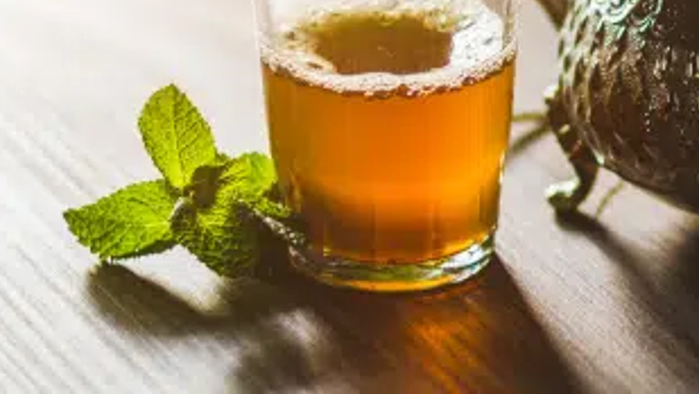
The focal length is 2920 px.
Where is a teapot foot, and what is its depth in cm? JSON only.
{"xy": [575, 159], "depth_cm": 79.8}
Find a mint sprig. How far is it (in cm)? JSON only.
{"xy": [191, 198], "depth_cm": 76.7}
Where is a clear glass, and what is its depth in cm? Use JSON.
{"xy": [387, 73], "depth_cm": 74.6}
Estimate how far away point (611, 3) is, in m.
0.77
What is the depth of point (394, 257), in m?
0.76
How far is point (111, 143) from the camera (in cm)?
82.1
